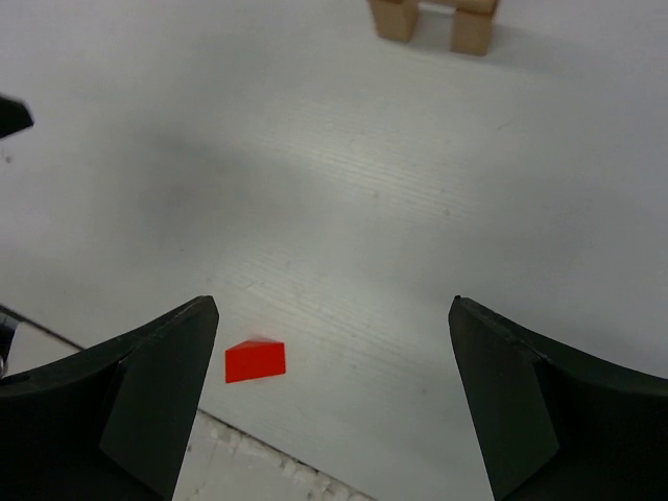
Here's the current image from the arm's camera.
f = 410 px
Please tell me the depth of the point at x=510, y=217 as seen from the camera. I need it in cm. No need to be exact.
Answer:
28 centimetres.
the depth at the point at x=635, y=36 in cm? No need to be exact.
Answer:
26 centimetres.
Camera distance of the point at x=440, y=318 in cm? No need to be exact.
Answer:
30 centimetres.
